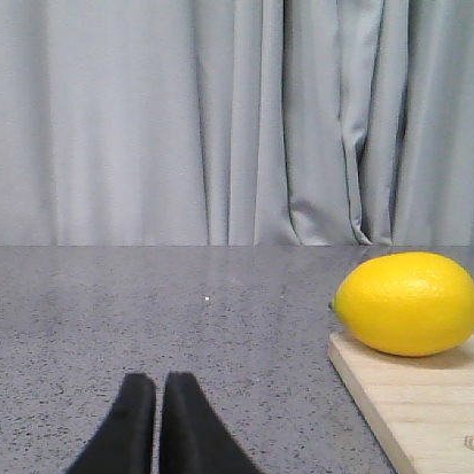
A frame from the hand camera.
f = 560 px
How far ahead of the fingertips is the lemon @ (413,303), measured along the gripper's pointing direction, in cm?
About 20.5 centimetres, forward only.

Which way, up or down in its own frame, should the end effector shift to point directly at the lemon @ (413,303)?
It's down in the gripper's frame.

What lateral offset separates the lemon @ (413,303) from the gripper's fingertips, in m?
It's 0.153 metres to the right.

